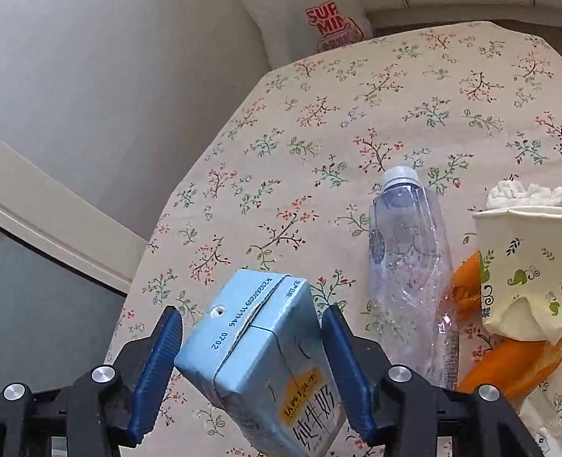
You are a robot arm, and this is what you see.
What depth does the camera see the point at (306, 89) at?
0.406 metres
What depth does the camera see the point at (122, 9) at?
0.436 metres
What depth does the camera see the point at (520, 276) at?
0.149 metres
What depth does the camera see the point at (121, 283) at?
0.378 metres
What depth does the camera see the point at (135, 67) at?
0.487 metres
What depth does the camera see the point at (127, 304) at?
0.364 metres
